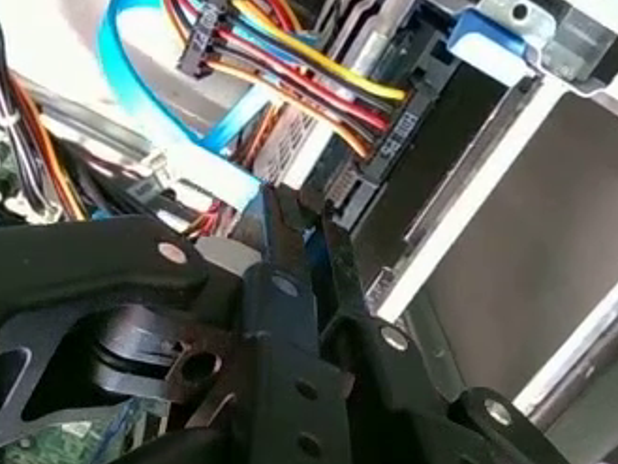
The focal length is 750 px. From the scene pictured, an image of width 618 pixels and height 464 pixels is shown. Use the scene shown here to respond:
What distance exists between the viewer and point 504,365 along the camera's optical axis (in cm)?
25.0

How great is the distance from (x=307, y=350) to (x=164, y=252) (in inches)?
1.02

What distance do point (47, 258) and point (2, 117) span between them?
177mm

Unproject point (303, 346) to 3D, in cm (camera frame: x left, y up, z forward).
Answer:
(0.1, -1.7, 10.7)

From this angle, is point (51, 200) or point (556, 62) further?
point (51, 200)

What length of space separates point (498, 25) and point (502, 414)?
87mm

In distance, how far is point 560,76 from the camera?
171 mm

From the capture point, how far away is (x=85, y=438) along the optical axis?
38.1 cm

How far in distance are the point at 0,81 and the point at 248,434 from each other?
0.666ft

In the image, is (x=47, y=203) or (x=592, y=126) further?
(x=47, y=203)

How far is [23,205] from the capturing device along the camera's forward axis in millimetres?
313

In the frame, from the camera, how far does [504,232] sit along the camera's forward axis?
0.962ft

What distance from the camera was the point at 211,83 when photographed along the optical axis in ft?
1.062

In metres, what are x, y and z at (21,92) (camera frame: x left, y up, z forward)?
(0.101, 0.049, 0.256)

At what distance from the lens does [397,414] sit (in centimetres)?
10.3

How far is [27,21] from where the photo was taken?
1.015 feet

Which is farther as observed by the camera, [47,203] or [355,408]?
[47,203]

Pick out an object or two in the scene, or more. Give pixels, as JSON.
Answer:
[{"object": "light-blue flat cable", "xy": [119, 61]}]
